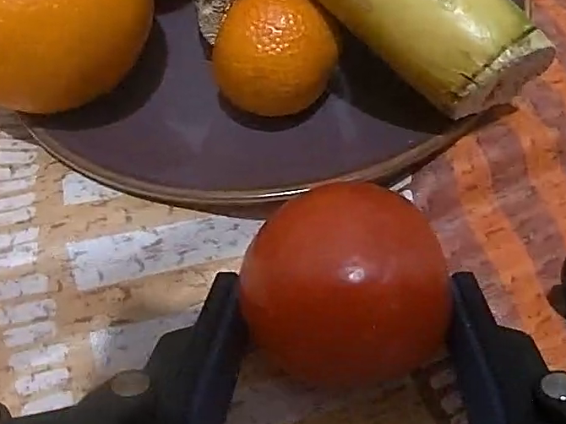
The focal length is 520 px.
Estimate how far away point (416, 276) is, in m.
0.099
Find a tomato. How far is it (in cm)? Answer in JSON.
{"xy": [345, 283], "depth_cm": 9.4}
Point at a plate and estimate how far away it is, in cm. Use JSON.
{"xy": [263, 192], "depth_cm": 12.6}
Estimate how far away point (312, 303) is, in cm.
9.4
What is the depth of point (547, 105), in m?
0.156
